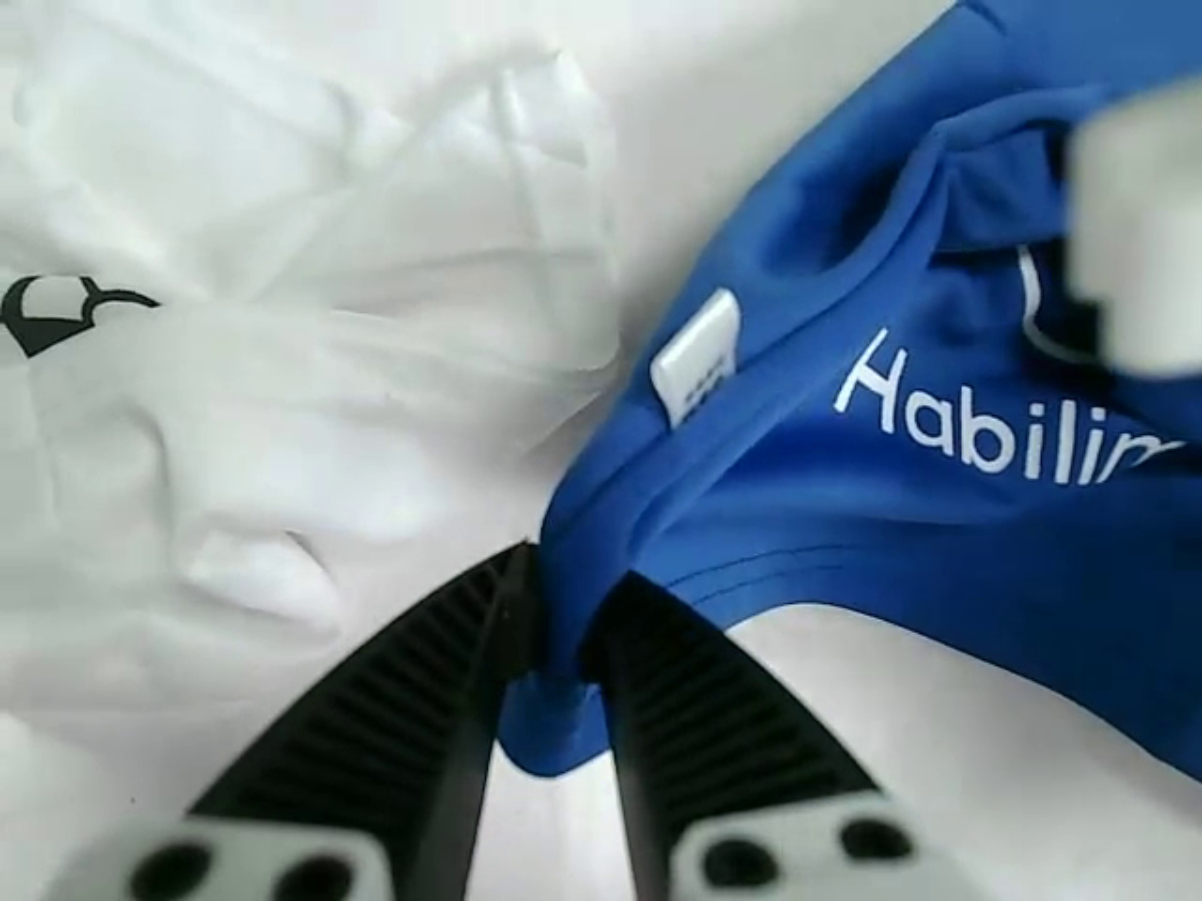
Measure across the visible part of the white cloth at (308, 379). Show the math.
Real size ≈ 16.4 cm
Edge pixels: (308, 74), (308, 665)
Size in pixels = 665 − 74 = 591 px
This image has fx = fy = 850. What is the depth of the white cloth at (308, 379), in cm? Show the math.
Distance from the camera = focal length × real size ÷ size in pixels = 850 × 16.4 ÷ 591 = 23.6 cm
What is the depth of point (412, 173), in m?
0.217
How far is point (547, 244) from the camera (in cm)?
22.5
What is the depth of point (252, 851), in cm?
7.2
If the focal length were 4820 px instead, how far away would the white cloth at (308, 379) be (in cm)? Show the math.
Distance from the camera = focal length × real size ÷ size in pixels = 4820 × 16.4 ÷ 591 = 133.8 cm
